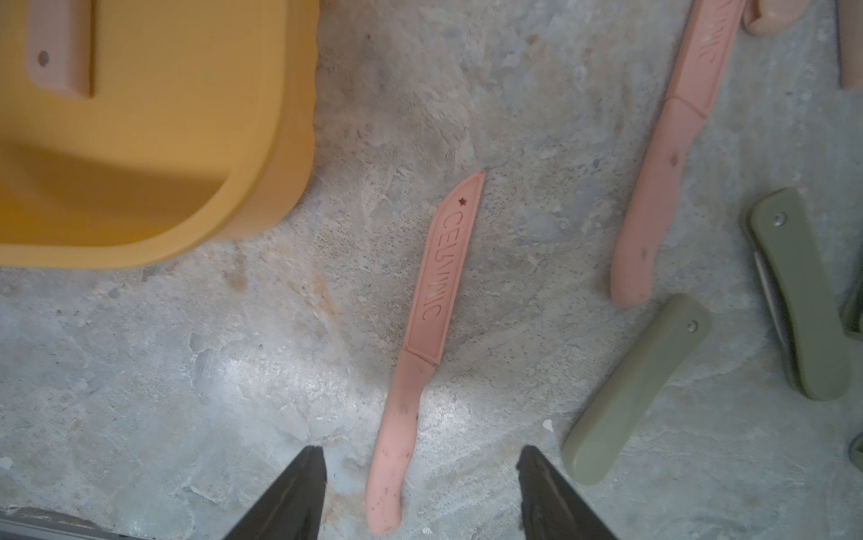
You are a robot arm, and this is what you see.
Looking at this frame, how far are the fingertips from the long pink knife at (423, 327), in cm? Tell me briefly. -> Close to 6.0 cm.
